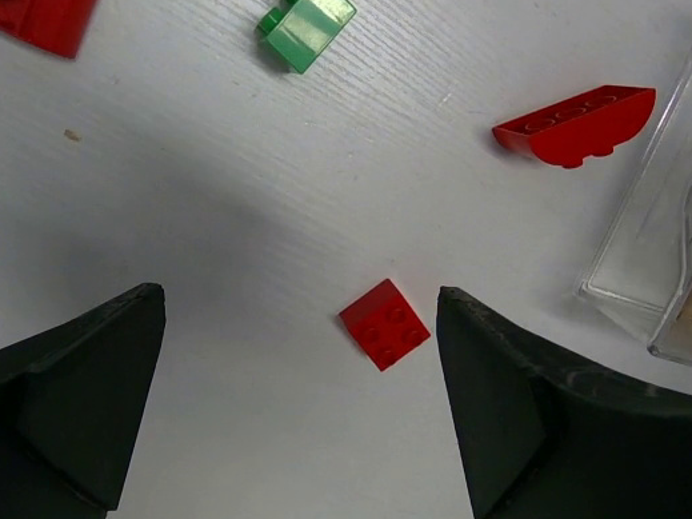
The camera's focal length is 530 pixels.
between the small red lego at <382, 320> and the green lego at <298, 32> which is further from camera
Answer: the small red lego
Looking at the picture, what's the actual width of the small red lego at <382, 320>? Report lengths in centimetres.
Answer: about 3.0cm
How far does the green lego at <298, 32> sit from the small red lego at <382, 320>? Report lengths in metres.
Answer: about 0.136m
